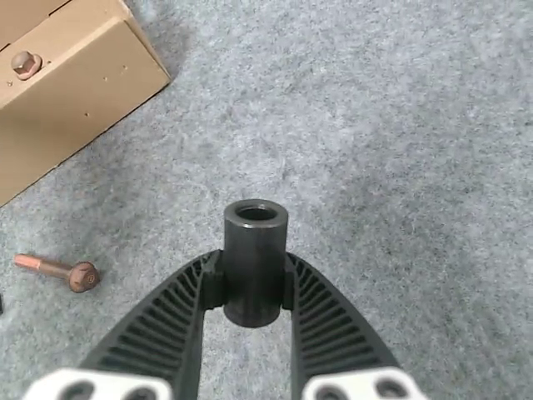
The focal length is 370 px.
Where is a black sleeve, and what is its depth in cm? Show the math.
Pixel: (254, 249)
Edges: (251, 327), (256, 199)
Size in the image = sqrt((256 - 251)^2 + (327 - 199)^2) = 128 px
Actual size ≈ 4.3 cm
Distance = focal length * actual size / size in the image = 370 * 4.3 / 128 = 12.4 cm
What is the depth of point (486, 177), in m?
0.22
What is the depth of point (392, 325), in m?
0.20
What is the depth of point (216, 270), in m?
0.12
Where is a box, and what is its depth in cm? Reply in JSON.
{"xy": [75, 91], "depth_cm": 26.8}
